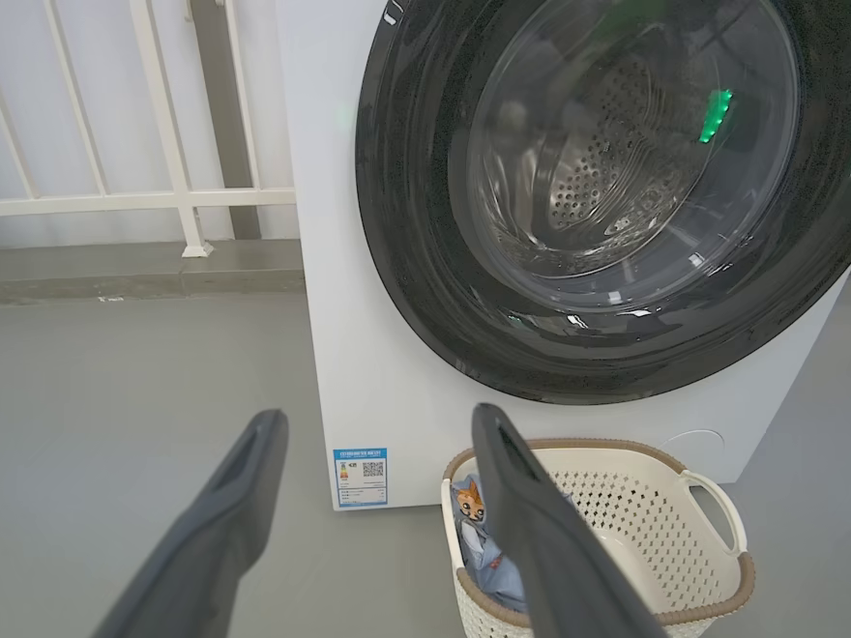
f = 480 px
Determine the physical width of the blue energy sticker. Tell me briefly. Roughly 6.4 centimeters.
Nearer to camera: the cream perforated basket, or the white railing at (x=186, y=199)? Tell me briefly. I'd say the cream perforated basket.
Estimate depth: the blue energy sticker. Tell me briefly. Approximately 57.5 centimeters.
